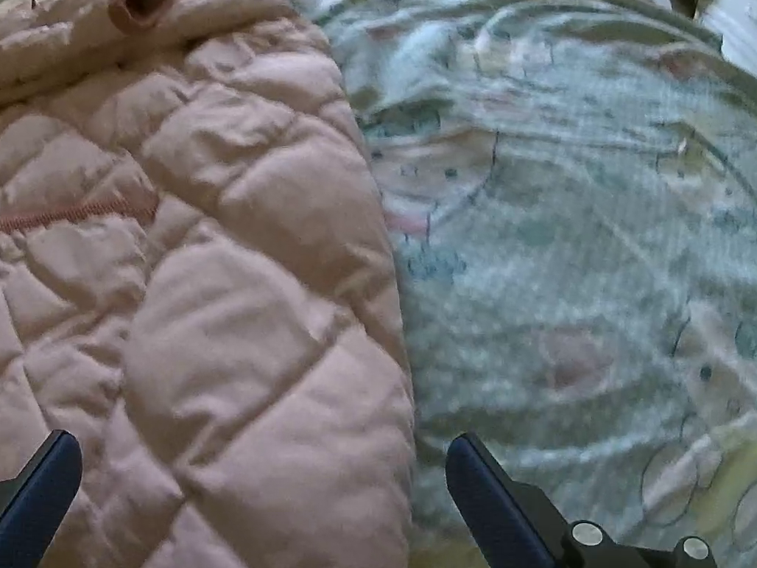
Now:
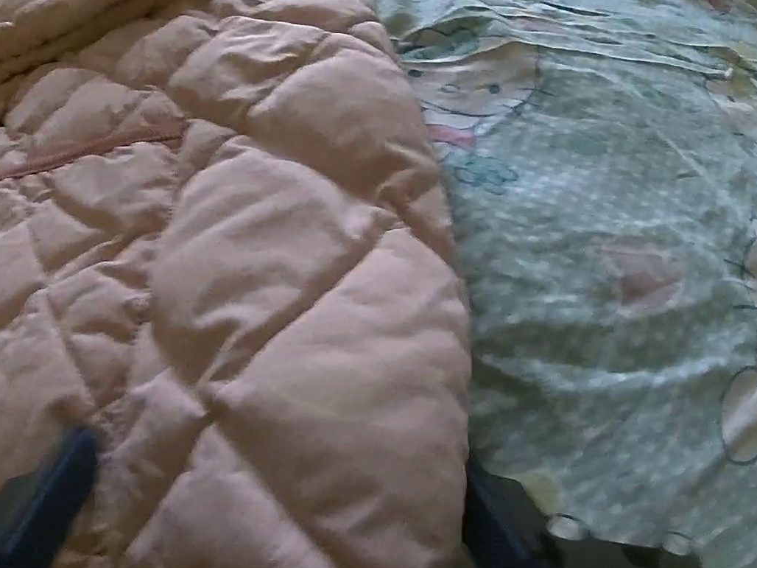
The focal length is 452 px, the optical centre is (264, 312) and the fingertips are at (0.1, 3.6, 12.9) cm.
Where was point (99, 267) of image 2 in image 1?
[75, 344]
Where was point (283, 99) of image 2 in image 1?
[253, 188]
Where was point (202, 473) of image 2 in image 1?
[182, 545]
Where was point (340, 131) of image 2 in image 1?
[306, 229]
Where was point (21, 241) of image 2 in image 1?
out of view
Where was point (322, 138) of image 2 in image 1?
[288, 233]
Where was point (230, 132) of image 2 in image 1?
[200, 214]
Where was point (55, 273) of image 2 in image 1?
[32, 344]
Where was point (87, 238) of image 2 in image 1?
[62, 311]
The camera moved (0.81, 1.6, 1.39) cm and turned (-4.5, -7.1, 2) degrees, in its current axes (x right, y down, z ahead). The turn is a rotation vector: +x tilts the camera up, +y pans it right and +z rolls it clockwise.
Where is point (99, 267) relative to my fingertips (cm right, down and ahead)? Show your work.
In image 1: (75, 344)
Lens distortion: too large to triangulate
Estimated depth ≈ 14.2 cm
Right of the camera ≈ -5.4 cm
Down from the camera ≈ -1.5 cm
From the fingertips = (right, down, depth) − fingertips = (-5.4, -1.5, 14.2) − (0.1, 3.6, 12.9) = (-5.5, -5.1, 1.3) cm
Between the fingers? no
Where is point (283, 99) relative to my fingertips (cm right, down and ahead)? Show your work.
In image 1: (253, 188)
Lens distortion: too large to triangulate
Estimated depth ≈ 15.5 cm
Right of the camera ≈ 0.7 cm
Down from the camera ≈ -7.9 cm
From the fingertips = (right, down, depth) − fingertips = (0.7, -7.9, 15.5) − (0.1, 3.6, 12.9) = (0.6, -11.5, 2.6) cm
Between the fingers? no
